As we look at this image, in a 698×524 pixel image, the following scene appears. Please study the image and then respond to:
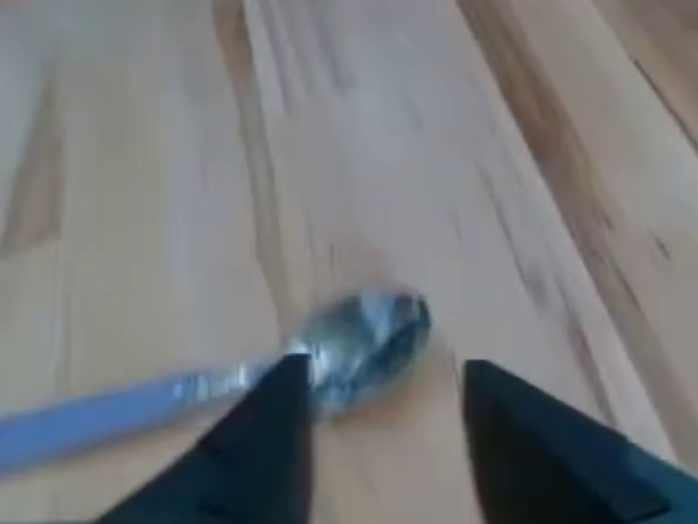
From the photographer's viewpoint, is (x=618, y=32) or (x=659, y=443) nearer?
(x=659, y=443)

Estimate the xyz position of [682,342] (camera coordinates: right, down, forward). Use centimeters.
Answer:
(8.9, 2.1, 18.0)

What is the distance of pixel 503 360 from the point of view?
0.192 meters

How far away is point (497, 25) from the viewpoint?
0.260 metres

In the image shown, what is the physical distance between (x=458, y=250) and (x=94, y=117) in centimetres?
19.0

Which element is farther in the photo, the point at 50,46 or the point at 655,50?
the point at 50,46

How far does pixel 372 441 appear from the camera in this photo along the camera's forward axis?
0.628 ft

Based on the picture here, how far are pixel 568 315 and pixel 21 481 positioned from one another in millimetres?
183

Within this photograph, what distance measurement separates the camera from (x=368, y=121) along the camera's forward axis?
255 millimetres

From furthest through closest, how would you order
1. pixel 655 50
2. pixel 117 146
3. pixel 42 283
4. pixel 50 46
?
pixel 50 46
pixel 117 146
pixel 42 283
pixel 655 50

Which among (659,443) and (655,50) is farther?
(655,50)

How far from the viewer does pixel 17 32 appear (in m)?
0.371

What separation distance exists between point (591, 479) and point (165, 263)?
0.207m

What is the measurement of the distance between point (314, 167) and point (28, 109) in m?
0.169

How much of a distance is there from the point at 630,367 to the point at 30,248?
0.760ft

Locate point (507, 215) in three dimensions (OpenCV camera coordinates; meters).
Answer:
(0.051, -0.015, 0.216)

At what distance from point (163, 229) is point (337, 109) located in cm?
8.2

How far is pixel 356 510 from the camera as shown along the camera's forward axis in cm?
18.3

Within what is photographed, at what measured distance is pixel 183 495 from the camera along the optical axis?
61mm

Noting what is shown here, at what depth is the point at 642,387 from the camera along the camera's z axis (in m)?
0.177

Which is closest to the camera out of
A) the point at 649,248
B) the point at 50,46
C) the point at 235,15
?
the point at 649,248

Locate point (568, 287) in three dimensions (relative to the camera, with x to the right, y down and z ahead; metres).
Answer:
(0.064, 0.008, 0.197)

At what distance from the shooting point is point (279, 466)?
68mm
